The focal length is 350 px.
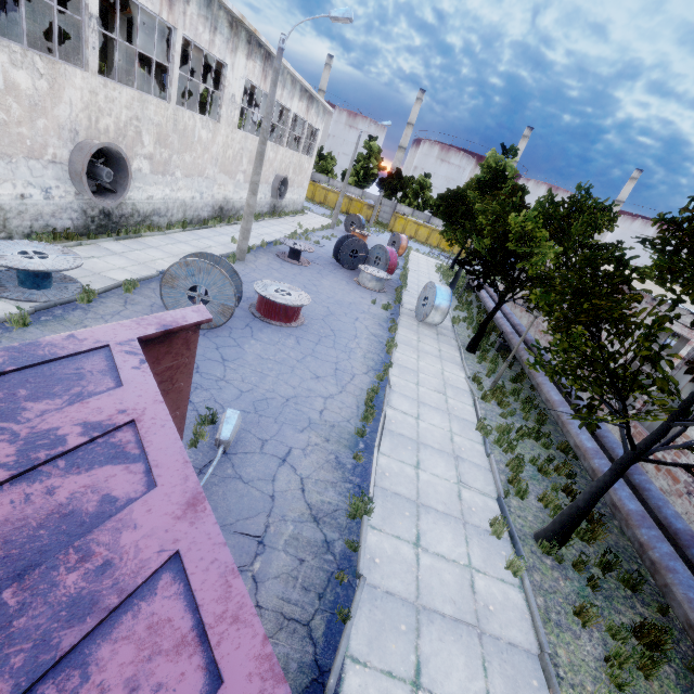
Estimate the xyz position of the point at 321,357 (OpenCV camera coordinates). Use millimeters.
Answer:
(-820, 332, 11172)

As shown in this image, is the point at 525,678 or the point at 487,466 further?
the point at 487,466

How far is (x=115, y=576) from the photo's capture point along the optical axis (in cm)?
179

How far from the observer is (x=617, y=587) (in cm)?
693

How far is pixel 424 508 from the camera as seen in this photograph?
23.2ft

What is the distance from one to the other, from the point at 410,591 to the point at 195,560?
15.7 ft

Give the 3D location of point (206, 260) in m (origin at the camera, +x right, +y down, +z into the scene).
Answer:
(-3.77, -2.32, 9.33)

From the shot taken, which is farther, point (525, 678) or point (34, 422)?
point (525, 678)

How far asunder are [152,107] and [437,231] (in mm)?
41181

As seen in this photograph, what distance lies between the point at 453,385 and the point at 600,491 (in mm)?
6252

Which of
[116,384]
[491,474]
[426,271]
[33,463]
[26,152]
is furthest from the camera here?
[426,271]

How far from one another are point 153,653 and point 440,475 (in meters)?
7.36

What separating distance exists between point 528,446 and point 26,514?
11.5 m

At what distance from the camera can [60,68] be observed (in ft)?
34.2

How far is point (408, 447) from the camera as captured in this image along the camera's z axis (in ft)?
28.3

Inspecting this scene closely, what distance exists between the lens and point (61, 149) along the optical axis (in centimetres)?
1133

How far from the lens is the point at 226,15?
52.9ft

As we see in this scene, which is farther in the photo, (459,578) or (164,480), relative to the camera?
(459,578)

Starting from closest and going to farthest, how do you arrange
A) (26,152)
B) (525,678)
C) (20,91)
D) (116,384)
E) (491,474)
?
1. (116,384)
2. (525,678)
3. (491,474)
4. (20,91)
5. (26,152)

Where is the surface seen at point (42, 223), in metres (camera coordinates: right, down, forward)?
(-10.22, -4.14, 11.66)

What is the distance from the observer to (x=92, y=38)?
10977mm

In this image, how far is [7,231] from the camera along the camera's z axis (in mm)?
10703

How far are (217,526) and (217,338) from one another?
8570 millimetres
